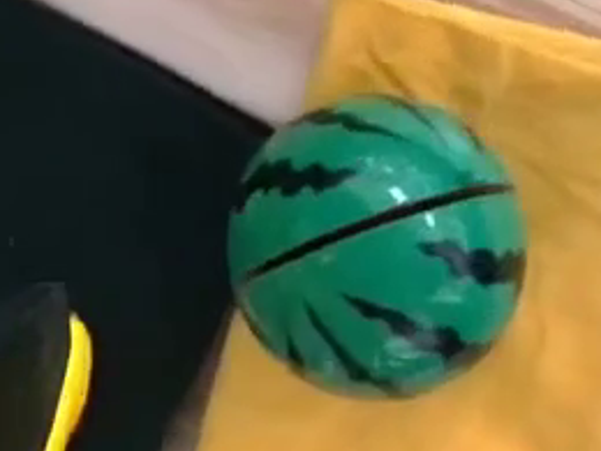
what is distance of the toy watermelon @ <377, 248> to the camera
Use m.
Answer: 0.13 m
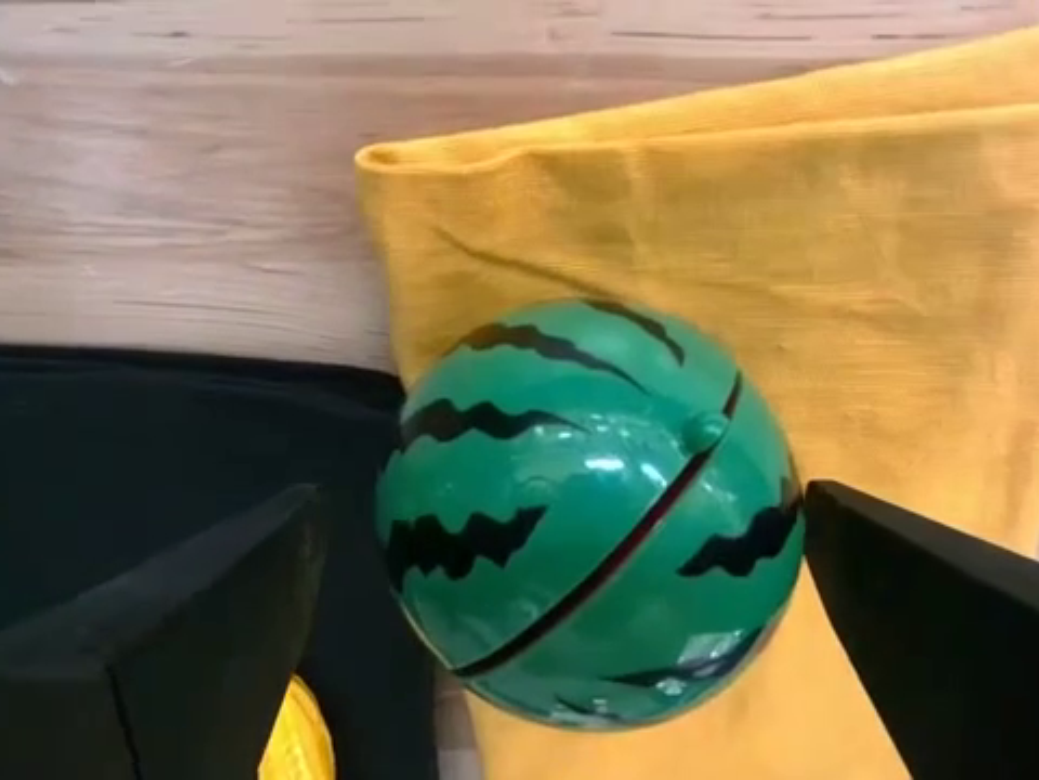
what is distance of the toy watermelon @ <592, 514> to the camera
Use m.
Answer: 0.08 m
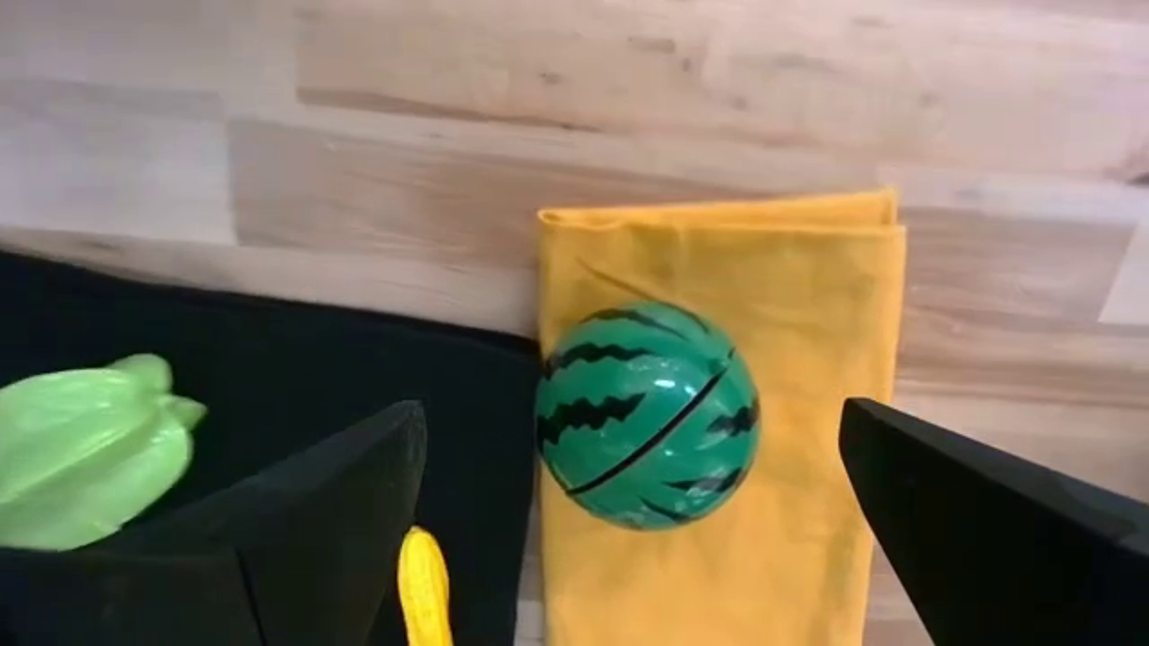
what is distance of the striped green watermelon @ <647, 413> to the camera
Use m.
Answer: 0.14 m
